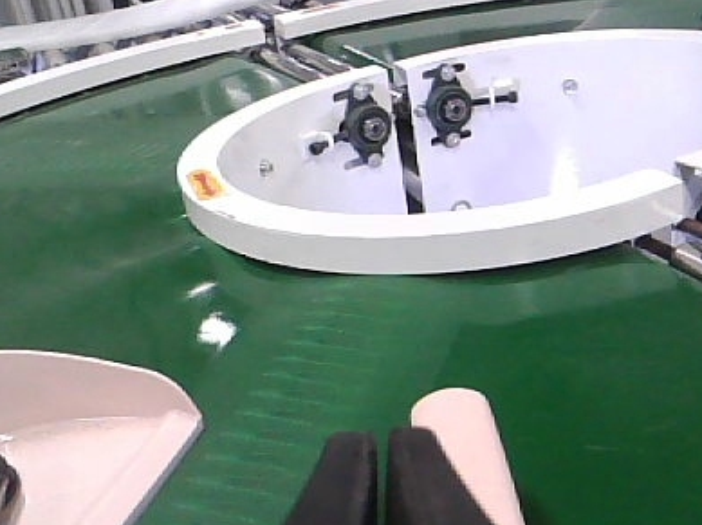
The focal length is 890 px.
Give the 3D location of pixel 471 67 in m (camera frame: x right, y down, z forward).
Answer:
(0.155, -0.250, 1.142)

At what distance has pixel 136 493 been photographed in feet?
1.585

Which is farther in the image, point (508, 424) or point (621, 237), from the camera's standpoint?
point (621, 237)

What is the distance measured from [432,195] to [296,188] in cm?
22.4

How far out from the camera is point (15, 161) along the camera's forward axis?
1.130 m

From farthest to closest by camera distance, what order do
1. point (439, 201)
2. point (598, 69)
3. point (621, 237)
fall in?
point (439, 201)
point (598, 69)
point (621, 237)

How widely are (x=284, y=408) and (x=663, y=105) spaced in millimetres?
715

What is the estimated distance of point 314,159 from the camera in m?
1.073

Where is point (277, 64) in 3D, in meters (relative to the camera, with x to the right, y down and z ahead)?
(-0.116, -0.315, 1.425)

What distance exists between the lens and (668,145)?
1049mm

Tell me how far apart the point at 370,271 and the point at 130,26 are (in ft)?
5.135

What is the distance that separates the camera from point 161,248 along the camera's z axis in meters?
0.796

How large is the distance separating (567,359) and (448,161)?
0.665 meters

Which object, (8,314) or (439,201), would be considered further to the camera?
(439,201)

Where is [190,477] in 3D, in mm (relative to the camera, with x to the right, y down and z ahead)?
(-87, 118, 492)

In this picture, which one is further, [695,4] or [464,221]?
[695,4]

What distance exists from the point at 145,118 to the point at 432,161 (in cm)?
40.0

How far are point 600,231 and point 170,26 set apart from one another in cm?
158.1

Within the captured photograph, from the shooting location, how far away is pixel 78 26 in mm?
2115

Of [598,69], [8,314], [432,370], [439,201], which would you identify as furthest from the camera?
[439,201]

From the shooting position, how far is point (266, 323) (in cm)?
63.6

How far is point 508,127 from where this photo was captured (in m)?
1.159

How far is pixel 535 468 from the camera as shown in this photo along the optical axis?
45.2cm
